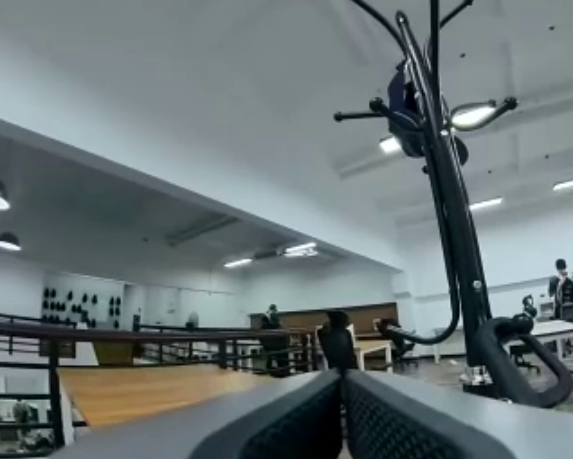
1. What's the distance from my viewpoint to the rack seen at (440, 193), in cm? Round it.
38 cm
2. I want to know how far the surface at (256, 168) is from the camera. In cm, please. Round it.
323 cm
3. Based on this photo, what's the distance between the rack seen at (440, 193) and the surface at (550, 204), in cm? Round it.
642 cm
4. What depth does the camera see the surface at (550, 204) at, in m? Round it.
4.07 m
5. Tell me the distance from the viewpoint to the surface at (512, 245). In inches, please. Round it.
176 in
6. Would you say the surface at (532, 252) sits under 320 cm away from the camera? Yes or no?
No
